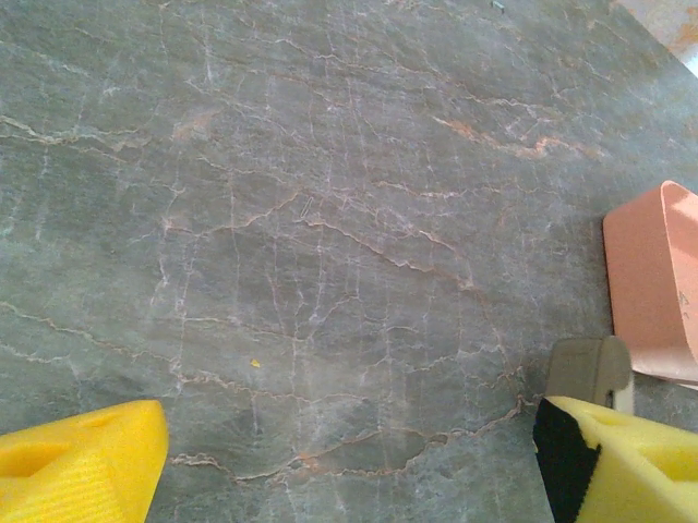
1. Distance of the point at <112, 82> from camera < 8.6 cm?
no
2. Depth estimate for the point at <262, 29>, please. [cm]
21.3 cm
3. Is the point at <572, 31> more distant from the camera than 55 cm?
no
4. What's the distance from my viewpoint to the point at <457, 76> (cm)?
28.0 cm
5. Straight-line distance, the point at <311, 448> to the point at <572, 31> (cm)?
41.8 cm
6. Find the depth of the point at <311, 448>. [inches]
6.5 in
